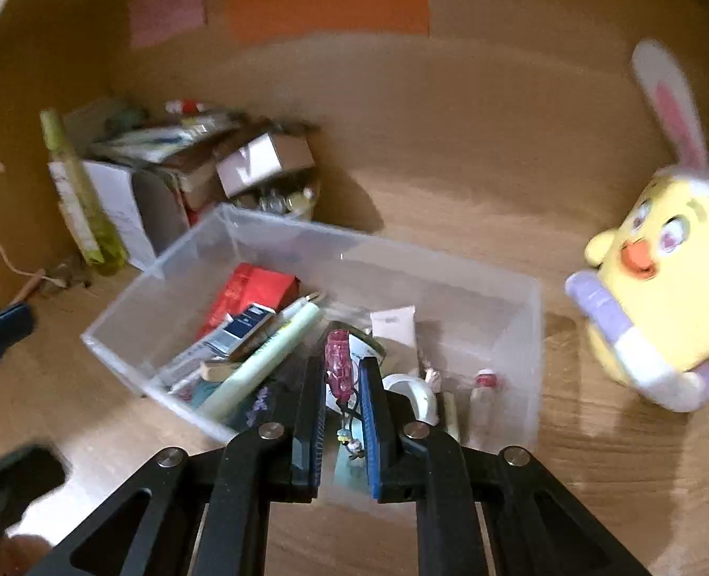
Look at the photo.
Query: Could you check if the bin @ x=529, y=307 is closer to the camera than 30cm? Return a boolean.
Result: true
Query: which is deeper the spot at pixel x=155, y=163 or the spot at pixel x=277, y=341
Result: the spot at pixel x=155, y=163
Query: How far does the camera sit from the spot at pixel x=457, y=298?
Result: around 22.5cm
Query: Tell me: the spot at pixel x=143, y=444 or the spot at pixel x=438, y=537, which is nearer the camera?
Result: the spot at pixel x=438, y=537
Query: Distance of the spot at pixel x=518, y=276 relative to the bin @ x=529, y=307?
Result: around 2.3cm
